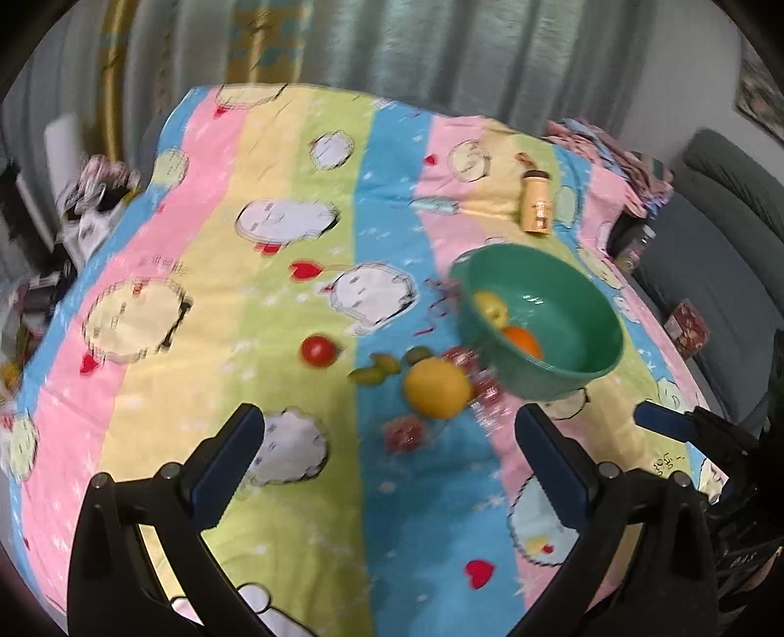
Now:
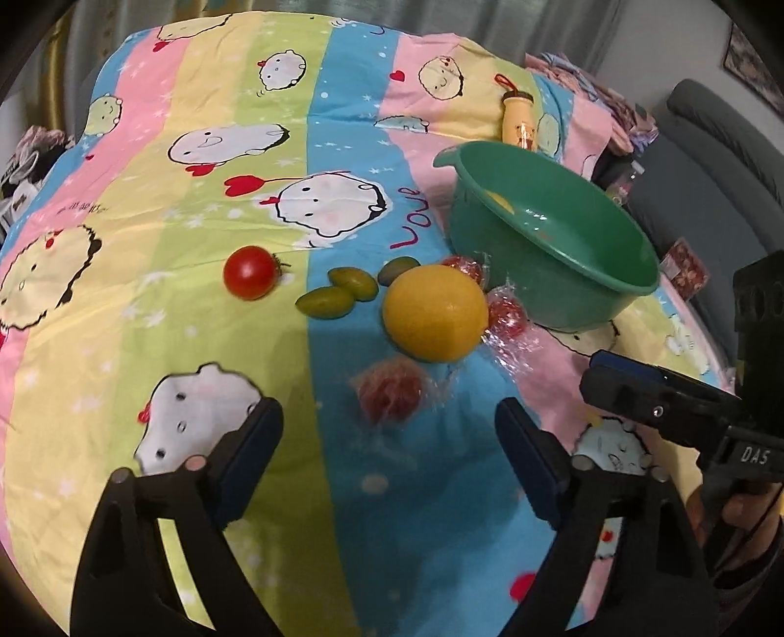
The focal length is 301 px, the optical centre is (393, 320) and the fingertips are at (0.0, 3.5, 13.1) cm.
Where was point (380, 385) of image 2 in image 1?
[398, 430]
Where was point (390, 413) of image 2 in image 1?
[402, 447]
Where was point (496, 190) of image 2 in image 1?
[499, 287]
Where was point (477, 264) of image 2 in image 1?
[471, 354]
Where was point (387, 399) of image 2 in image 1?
[402, 439]
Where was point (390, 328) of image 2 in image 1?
[407, 397]
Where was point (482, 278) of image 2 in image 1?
[473, 364]
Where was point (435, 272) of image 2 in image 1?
[438, 365]
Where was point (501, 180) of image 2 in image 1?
[507, 274]
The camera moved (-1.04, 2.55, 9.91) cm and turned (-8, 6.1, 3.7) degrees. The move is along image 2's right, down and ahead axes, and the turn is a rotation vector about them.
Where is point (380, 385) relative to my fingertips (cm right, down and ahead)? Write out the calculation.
In image 1: (398, 430)
Lens distortion: small
Without the rotation = (398, 430) rotated by (8, -6.1, -3.7) degrees = (372, 385)
Disparity in x = 372 − 380 = -8 px, too small to triangulate
Estimated depth ≈ 12.9 cm
Right of the camera = (x − centre x) × depth ÷ focal length = (380 − 393) × 12.9 ÷ 301 = -0.6 cm
Down from the camera = (y − centre y) × depth ÷ focal length = (385 − 320) × 12.9 ÷ 301 = 2.8 cm
From the fingertips = (right, down, depth) − fingertips = (-0.6, 2.8, 12.9) − (0.0, 3.5, 13.1) = (-0.6, -0.7, -0.2) cm
Between the fingers? yes
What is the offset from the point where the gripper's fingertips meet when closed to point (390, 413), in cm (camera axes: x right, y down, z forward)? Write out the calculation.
In image 1: (402, 447)
Lens distortion: too large to triangulate
Estimated depth ≈ 12.9 cm
Right of the camera = (x − centre x) × depth ÷ focal length = (390 − 393) × 12.9 ÷ 301 = -0.1 cm
Down from the camera = (y − centre y) × depth ÷ focal length = (413 − 320) × 12.9 ÷ 301 = 4.0 cm
From the fingertips = (right, down, depth) − fingertips = (-0.1, 4.0, 12.9) − (0.0, 3.5, 13.1) = (-0.1, 0.5, -0.2) cm
Between the fingers? yes
